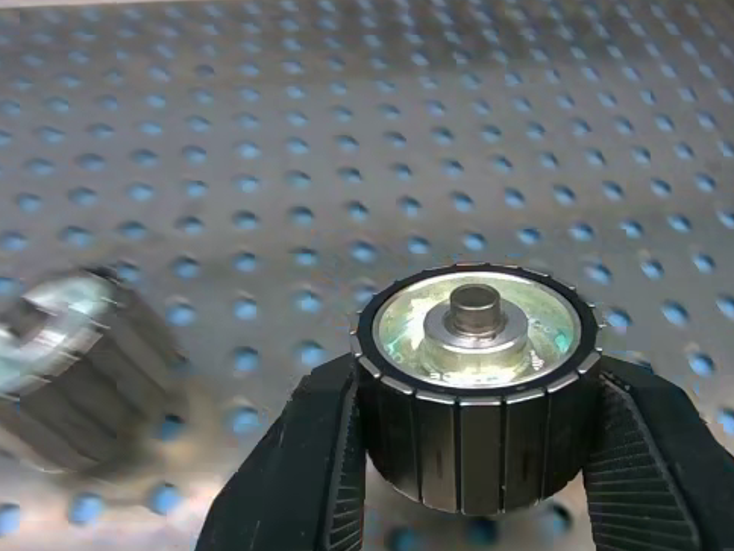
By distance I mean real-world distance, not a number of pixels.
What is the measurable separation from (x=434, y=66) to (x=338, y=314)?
121 mm

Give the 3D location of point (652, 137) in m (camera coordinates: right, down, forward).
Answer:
(0.097, -0.047, 0.200)

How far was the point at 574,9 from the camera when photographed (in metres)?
0.26

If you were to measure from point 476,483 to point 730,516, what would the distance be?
3.3cm

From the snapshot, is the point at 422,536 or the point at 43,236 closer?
the point at 422,536

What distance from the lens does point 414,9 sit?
0.26m

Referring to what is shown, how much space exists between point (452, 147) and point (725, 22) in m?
0.15

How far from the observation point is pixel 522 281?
0.329 ft

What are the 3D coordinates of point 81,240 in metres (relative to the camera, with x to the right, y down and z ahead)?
(-0.082, -0.010, 0.176)

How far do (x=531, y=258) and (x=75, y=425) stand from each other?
0.12 m

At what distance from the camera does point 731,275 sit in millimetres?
158

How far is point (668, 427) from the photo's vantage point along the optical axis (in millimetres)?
69

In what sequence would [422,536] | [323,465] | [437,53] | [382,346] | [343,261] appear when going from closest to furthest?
[323,465] < [382,346] < [422,536] < [343,261] < [437,53]

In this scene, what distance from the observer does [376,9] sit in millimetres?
258

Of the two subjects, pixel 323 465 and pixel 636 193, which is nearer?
pixel 323 465

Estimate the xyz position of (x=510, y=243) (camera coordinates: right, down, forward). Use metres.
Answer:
(0.041, -0.009, 0.170)

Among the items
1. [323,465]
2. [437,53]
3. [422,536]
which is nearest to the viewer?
[323,465]

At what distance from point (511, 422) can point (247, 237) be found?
0.381 feet

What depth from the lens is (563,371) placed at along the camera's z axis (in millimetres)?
79

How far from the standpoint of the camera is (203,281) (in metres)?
0.17

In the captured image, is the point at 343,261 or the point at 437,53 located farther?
the point at 437,53

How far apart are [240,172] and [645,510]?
0.520 feet

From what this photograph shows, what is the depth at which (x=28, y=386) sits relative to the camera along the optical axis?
0.11 m
